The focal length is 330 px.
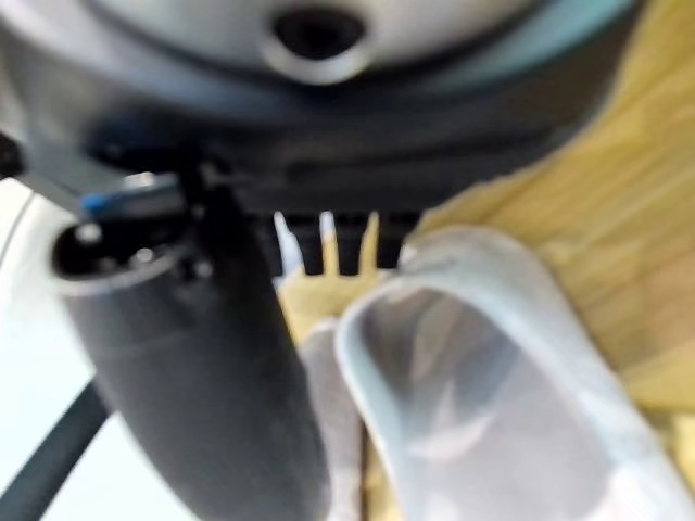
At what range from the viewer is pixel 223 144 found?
0.052 metres

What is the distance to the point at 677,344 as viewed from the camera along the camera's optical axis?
0.111 m

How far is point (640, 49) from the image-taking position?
17.0 centimetres

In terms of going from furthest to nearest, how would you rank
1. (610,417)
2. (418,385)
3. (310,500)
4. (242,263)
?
(418,385) → (610,417) → (310,500) → (242,263)

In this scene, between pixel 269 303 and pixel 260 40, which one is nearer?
pixel 260 40

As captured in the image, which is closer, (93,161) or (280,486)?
(93,161)

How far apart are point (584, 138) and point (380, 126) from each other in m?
0.194

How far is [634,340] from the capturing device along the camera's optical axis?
123 mm

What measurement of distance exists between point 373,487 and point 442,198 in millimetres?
168

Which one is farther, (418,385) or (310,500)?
(418,385)

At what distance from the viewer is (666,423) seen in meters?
0.104

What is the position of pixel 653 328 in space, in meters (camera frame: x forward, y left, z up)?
(0.119, -0.113, -0.022)

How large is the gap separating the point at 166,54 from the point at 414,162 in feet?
0.126

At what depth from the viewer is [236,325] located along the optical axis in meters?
0.062

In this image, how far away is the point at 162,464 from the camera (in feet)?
0.220

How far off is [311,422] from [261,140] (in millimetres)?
65

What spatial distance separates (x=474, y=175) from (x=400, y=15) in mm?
30

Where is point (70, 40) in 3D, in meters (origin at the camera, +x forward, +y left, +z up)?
(0.039, 0.033, 0.027)

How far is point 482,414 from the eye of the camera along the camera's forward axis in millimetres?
144

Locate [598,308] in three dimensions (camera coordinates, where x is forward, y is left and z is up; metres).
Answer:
(0.140, -0.108, -0.017)

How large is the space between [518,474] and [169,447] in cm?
12.6

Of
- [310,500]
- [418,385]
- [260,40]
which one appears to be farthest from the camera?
[418,385]

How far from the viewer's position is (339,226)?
0.483ft
